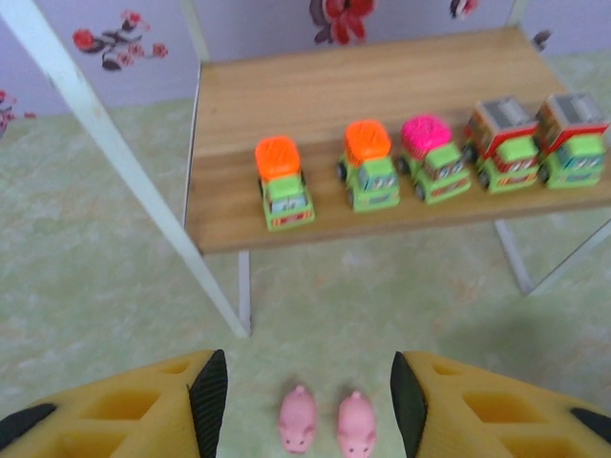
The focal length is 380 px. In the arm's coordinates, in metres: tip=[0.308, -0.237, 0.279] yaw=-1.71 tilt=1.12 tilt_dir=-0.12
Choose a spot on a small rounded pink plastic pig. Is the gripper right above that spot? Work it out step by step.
Small rounded pink plastic pig: at (298, 410)
Where the gripper would land: (321, 445)
Offset right in the picture ~ -0.017 m
Offset up in the picture ~ 0.023 m
Picture right, in the arm's axes = (cos(yaw), sin(yaw)) = (cos(-1.71), sin(-1.71)) = (-0.139, -0.990)
Picture up, in the arm's axes = (-sin(yaw), cos(yaw)) = (0.990, -0.139)
Move = offset right * picture right + offset up * picture up = -0.017 * (-0.139, -0.990) + 0.023 * (0.990, -0.139) = (0.025, 0.014) m
New position = tip + move = (0.308, -0.237) + (0.025, 0.014) = (0.333, -0.223) m
Distance to move = sqrt(0.025**2 + 0.014**2) = 0.029 m
Lined up (within 0.02 m)? 0.029 >= 0.02, so no
